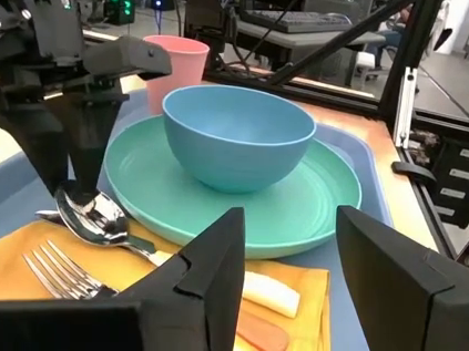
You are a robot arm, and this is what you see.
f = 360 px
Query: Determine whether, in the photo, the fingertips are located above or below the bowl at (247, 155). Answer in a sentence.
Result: In the photo, the fingertips are below the bowl at (247, 155).
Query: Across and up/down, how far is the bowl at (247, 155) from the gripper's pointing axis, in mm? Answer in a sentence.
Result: It's 16 mm left and 45 mm down in the gripper's frame.
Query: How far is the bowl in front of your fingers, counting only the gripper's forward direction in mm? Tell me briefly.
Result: 181 mm or so.
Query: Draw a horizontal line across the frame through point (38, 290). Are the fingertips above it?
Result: Yes.
